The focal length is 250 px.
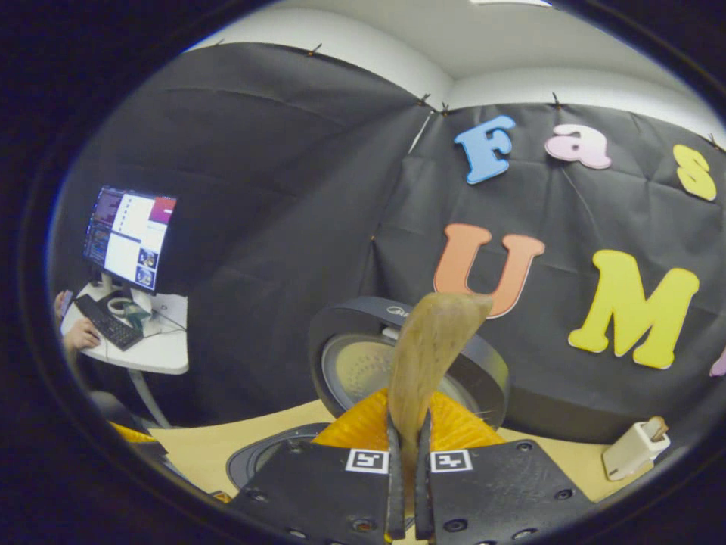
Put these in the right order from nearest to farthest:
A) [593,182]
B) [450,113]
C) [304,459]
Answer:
[304,459] → [593,182] → [450,113]

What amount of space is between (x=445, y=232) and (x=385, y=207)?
1.233ft

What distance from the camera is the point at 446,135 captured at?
41.03 inches

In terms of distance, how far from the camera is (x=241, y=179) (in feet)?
3.11

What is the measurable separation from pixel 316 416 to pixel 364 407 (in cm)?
52.5

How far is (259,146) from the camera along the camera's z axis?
0.94 metres

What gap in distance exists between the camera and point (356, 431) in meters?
0.09

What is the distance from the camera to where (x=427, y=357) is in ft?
0.30

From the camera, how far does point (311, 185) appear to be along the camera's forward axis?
0.99 metres

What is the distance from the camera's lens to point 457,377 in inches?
6.33

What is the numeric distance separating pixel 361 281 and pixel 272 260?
404mm

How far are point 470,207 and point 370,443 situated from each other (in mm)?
923

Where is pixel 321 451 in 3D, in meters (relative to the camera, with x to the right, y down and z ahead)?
(-0.019, 0.071, 0.066)

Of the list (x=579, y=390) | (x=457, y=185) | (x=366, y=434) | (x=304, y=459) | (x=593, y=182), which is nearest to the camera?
(x=304, y=459)

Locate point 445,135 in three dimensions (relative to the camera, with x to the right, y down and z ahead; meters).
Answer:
(0.378, -0.802, 1.044)

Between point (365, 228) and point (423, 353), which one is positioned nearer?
point (423, 353)

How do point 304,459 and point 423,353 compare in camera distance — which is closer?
point 304,459

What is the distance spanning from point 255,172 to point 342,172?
39.2 centimetres

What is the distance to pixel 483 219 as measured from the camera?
2.561 ft

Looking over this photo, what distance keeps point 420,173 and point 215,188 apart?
958 millimetres

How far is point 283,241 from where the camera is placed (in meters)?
0.96

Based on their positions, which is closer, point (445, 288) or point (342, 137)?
point (445, 288)

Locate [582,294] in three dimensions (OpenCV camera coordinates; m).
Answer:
(0.583, 0.049, 0.476)
